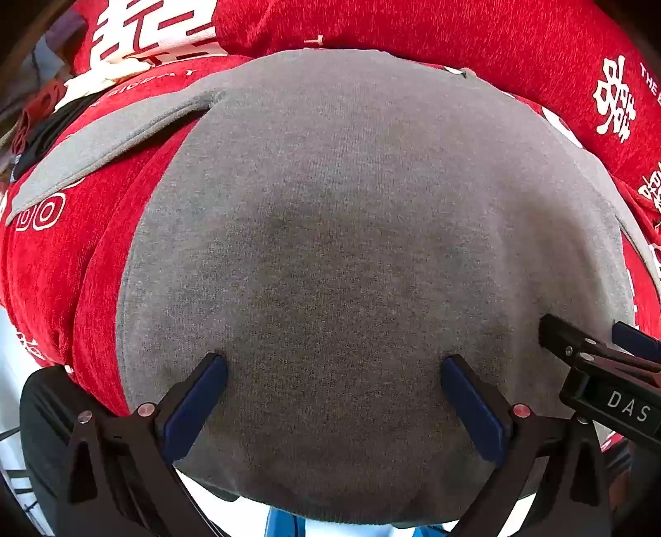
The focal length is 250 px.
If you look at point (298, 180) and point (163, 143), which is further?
point (163, 143)

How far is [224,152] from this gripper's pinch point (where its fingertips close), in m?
0.132

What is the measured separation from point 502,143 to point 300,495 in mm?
279

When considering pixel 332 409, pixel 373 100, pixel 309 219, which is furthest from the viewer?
pixel 373 100

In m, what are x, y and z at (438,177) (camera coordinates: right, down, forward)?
(0.062, -0.061, 0.131)

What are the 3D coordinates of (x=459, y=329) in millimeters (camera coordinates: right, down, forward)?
(58, 22, 104)

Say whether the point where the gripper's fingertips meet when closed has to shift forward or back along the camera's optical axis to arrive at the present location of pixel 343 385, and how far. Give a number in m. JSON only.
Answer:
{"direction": "back", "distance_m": 0.032}

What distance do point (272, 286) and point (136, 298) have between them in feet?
0.260

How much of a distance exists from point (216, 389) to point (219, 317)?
3.2cm

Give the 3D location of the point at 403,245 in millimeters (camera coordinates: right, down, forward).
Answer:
(33, -16, 115)

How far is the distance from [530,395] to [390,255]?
11.0cm

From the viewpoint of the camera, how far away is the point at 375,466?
89mm

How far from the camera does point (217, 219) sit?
118 millimetres

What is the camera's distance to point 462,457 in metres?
0.090

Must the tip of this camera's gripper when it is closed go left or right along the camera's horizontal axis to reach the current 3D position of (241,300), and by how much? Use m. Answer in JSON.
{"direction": "left", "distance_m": 0.040}

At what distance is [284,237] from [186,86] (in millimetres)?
315

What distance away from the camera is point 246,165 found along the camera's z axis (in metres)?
0.129

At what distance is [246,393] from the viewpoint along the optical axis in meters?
0.097

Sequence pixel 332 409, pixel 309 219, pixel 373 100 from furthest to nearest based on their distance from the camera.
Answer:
pixel 373 100 → pixel 309 219 → pixel 332 409

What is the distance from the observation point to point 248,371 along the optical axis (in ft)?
0.325

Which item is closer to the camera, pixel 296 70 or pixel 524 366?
pixel 524 366

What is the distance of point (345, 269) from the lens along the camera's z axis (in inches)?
4.38

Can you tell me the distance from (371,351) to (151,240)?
129mm

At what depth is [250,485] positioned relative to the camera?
85mm

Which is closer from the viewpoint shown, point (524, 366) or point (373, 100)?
point (524, 366)

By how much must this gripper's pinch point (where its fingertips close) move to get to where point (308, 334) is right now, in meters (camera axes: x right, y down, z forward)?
(-0.010, -0.013, -0.027)

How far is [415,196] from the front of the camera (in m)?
0.124
